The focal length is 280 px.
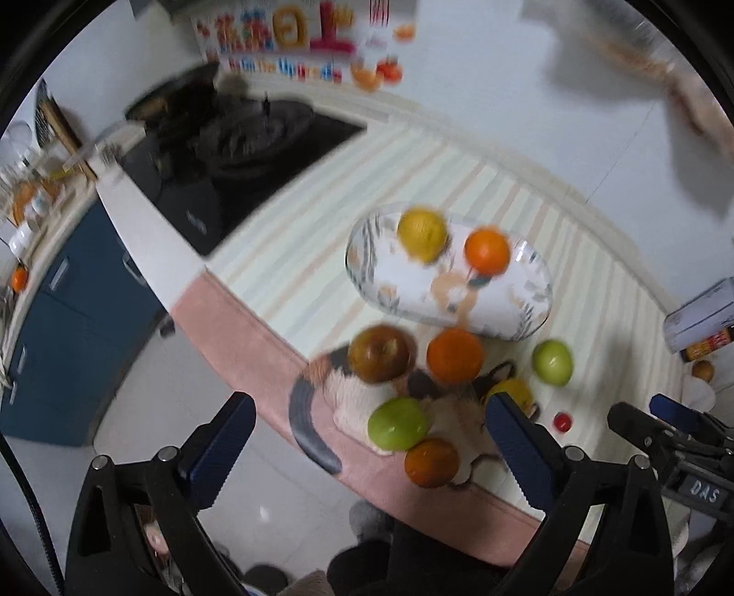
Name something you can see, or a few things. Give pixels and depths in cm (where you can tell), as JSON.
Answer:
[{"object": "dark orange", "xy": [431, 462], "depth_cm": 23.4}, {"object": "box", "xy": [702, 317]}, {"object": "red apple", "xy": [379, 353], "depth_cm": 26.7}, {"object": "black stove", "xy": [239, 151]}, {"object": "green apple", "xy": [398, 423], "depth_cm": 25.0}, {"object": "oval patterned plate", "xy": [514, 317], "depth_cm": 33.0}]

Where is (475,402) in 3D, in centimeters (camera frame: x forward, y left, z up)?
(30.1, -12.5, -10.6)

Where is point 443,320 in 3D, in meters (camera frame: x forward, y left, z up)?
(0.315, -0.085, -0.010)

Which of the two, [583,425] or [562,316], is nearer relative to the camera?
[583,425]

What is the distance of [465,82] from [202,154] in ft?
1.60

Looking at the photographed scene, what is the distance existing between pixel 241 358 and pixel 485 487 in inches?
13.16

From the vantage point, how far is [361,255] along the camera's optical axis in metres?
0.35

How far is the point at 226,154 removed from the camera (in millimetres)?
430

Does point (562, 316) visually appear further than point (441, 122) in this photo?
No

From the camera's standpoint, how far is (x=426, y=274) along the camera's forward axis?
35.2 cm

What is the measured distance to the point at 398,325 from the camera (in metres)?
0.34

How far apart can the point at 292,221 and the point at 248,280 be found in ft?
0.36

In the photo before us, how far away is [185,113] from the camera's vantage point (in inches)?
18.76

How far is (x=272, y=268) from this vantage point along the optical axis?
14.27 inches

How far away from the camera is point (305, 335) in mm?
330

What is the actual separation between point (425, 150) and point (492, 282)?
28.9 centimetres

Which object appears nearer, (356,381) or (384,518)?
(356,381)

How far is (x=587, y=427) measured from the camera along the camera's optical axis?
0.28 m
